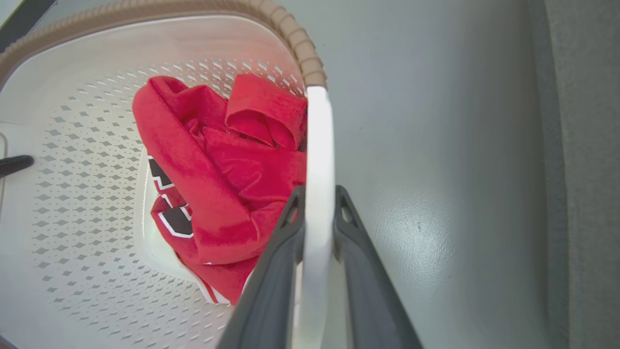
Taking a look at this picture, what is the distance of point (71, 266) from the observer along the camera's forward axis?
0.725 feet

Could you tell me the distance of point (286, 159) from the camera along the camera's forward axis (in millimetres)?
181

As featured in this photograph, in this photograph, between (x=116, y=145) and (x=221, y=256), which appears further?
(x=116, y=145)

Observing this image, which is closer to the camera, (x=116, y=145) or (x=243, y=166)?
(x=243, y=166)

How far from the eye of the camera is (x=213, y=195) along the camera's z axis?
0.544 ft

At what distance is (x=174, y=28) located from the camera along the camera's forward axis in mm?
158

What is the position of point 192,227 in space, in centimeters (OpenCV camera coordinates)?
(-9.0, 4.1, 17.8)

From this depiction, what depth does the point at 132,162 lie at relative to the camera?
0.903 feet

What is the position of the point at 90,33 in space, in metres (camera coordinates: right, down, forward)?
(-0.160, -0.102, 0.162)

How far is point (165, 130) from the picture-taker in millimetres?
173

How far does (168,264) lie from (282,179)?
0.192 metres

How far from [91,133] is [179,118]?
0.142m

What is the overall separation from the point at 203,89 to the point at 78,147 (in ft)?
0.545

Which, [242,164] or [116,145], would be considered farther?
[116,145]

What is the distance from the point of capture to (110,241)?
0.844ft

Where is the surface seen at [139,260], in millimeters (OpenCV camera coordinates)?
(-197, 100, 265)

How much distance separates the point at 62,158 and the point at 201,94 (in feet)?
0.566

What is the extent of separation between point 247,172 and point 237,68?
3.22 inches

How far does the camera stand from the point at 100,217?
0.254 metres

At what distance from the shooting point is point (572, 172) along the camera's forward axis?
14.1cm

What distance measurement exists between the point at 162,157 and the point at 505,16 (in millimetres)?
320
